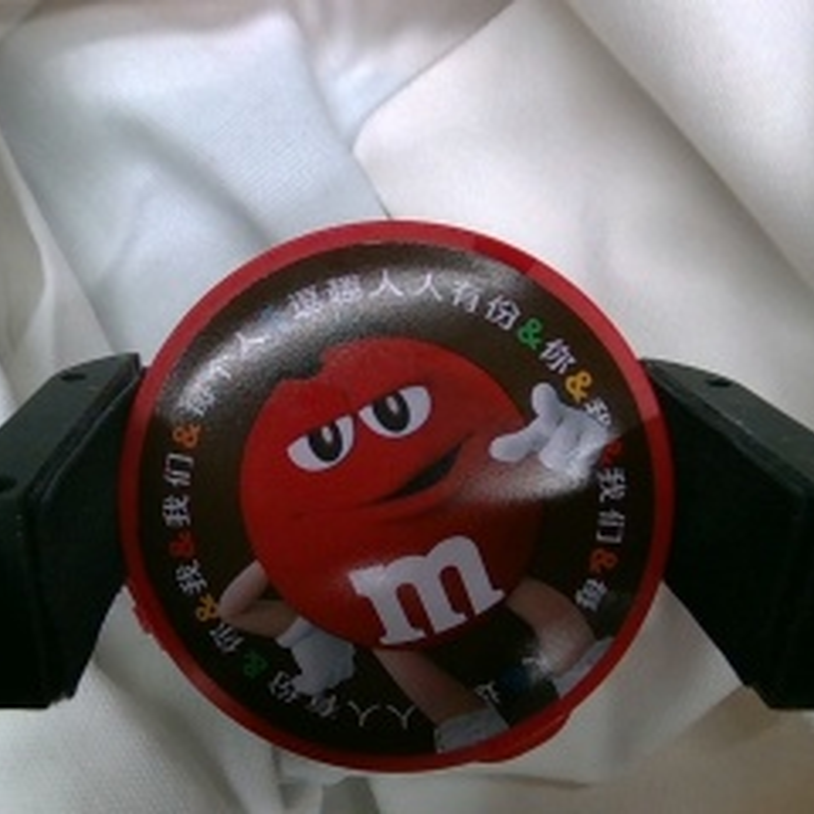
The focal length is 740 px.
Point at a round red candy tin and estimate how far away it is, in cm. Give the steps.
Location: (395, 500)
Edges: (123, 495), (669, 495)
Apparent size = 669 − 123 = 546 px
Actual size ≈ 5.7 cm
Distance from the camera = focal length × actual size / apparent size = 740 × 5.7 / 546 = 7.7 cm
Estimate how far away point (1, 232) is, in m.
0.158
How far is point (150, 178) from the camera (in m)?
0.173
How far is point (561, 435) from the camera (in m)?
0.074
